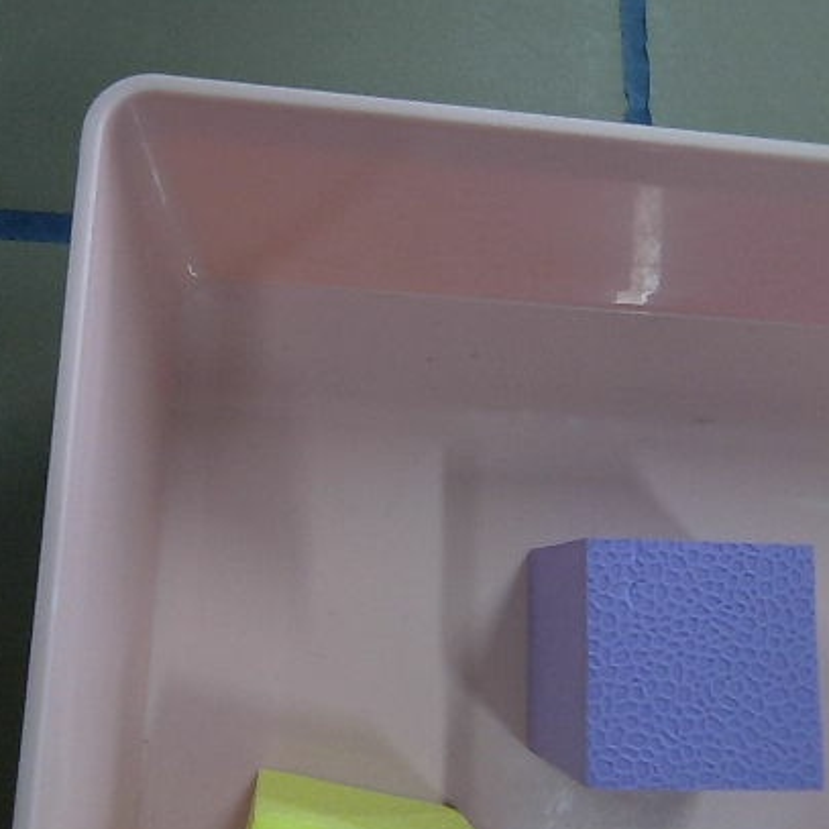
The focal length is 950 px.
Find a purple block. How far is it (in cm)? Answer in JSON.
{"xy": [673, 671], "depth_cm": 23.8}
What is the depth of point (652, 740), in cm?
23.4
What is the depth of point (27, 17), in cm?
31.4
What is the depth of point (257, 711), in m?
0.28
